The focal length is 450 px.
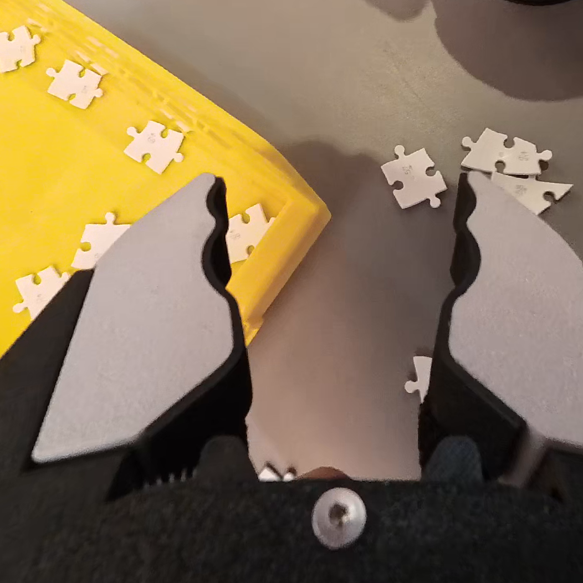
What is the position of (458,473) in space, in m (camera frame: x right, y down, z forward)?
(0.022, 0.022, 0.059)

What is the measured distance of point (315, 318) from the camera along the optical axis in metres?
0.249

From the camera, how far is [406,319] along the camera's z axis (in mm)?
235

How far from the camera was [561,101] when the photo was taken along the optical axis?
8.19 inches

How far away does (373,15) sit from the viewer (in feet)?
0.769

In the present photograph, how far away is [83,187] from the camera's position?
28.3cm

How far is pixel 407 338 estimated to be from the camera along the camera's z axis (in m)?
0.235

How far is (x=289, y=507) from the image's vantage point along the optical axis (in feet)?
0.183

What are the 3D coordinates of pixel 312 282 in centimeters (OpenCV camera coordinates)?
(1.4, -0.7, 24.9)

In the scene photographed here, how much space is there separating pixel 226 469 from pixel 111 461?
0.016m

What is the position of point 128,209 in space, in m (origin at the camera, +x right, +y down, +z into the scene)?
(-0.094, -0.052, 0.274)

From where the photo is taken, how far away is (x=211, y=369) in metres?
0.075

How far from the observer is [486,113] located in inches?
8.63
